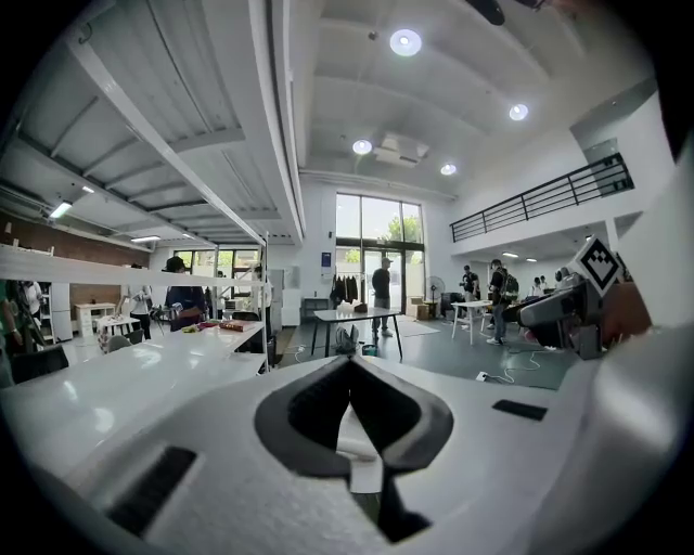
camera to the spot at x=246, y=156 distance pls
(in cm) Reply in plain English.
About 153 cm.

camera to the spot at x=446, y=181 distance pls
(in cm) Reply in plain English.
About 554 cm.

camera to the spot at x=408, y=271 distance pls
(in cm) Reply in plain English.
About 584 cm.

camera to the spot at x=367, y=189 distance pls
(in cm) Reply in plain English.
About 553 cm.

camera to the spot at x=273, y=246 distance pls
(in cm) Reply in plain English.
About 475 cm.

camera to the spot at x=489, y=360 distance pls
(in cm) Reply in plain English.
About 178 cm.

So how far away from us is the spot at x=429, y=349 in this picture? (in cm) Reply in plain English.
About 253 cm.

How far are the spot at x=273, y=246 and the spot at x=429, y=349 from each other? (in cm) Reply in plain English.
It comes to 482 cm.

